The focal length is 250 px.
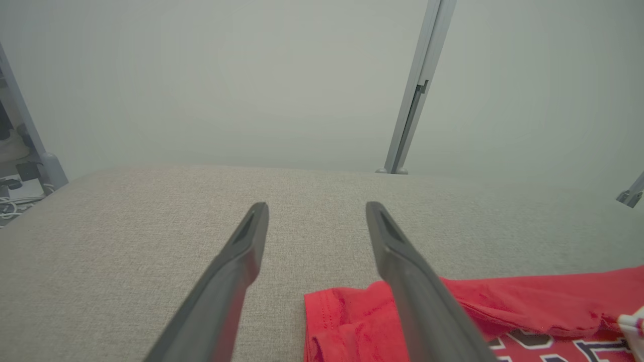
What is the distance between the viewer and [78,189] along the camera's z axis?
0.337 metres

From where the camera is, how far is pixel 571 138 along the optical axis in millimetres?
804

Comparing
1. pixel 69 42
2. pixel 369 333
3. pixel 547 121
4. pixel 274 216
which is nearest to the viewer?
pixel 369 333

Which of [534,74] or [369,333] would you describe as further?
[534,74]

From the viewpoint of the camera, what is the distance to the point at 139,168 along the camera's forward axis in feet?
1.313

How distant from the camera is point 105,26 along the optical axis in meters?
0.519

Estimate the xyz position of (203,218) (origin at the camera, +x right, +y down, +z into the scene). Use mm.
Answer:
(-144, 33, 289)

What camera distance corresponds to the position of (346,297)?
196 millimetres

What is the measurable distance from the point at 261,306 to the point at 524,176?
102.1 cm

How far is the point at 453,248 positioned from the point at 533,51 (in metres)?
0.711

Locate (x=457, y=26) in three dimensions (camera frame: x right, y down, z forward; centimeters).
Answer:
(33.2, -41.2, 60.3)

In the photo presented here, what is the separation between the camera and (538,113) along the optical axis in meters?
0.745

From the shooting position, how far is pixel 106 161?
2.236 feet

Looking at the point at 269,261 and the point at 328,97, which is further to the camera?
the point at 328,97

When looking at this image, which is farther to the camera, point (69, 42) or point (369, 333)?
point (69, 42)

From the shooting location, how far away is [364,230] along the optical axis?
0.295 metres

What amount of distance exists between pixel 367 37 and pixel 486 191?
1.470ft

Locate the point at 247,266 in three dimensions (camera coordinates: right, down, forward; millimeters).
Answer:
(-24, 24, 77)

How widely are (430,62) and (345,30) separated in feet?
0.800

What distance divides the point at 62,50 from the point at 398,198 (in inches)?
32.11

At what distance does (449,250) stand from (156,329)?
0.291 m

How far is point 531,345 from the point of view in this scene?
19.4cm

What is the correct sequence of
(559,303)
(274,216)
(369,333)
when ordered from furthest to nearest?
(274,216) → (559,303) → (369,333)
